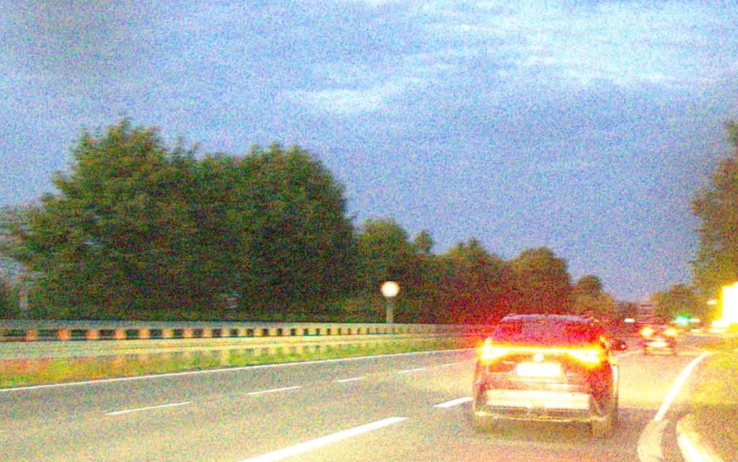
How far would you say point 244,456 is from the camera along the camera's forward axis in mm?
13246

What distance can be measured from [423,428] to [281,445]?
129 inches

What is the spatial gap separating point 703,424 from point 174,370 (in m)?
14.9

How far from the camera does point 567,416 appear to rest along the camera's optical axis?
54.2 ft

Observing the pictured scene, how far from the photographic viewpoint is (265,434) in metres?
15.5

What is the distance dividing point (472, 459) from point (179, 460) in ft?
10.3

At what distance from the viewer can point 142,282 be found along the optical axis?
2821 inches

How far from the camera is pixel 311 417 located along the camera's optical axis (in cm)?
1811

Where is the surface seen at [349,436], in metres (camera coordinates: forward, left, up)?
(15.60, 0.24, -2.38)

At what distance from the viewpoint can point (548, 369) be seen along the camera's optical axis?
53.3ft

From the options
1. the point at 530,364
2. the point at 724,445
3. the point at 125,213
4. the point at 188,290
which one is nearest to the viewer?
the point at 724,445

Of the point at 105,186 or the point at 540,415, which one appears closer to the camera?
the point at 540,415

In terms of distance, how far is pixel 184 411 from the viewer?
1812cm

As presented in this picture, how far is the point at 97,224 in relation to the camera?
7020 centimetres

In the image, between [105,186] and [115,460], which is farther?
[105,186]

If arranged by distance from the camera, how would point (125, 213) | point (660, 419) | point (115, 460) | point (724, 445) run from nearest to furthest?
point (115, 460), point (724, 445), point (660, 419), point (125, 213)

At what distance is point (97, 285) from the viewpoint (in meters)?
67.6

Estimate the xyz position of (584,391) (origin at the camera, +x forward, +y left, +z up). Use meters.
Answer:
(16.10, -2.70, -1.91)

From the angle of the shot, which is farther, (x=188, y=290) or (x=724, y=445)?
(x=188, y=290)

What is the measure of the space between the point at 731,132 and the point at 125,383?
2711 centimetres

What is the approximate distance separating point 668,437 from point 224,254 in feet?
204

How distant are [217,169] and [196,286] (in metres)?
6.92

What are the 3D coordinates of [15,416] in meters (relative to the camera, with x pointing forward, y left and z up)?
(16.48, 4.56, -2.28)
